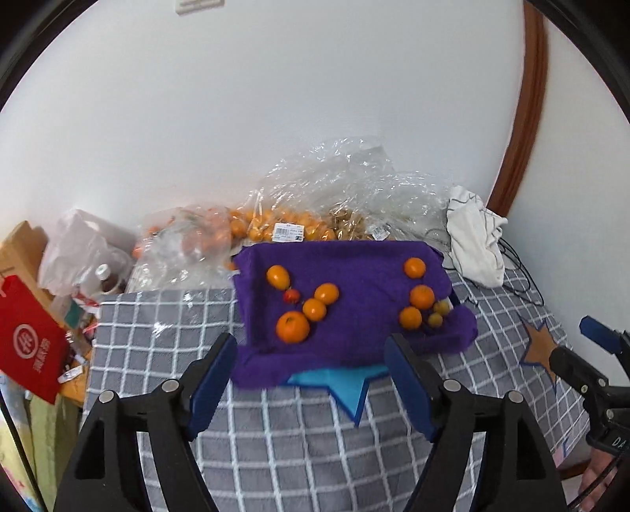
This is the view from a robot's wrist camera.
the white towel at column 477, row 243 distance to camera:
39.1 cm
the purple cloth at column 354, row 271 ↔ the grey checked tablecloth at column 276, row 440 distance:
29.2 cm
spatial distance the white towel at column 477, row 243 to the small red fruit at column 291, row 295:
36.6 cm
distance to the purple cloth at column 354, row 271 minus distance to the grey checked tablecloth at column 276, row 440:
18.8 cm
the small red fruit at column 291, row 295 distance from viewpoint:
34.7 cm
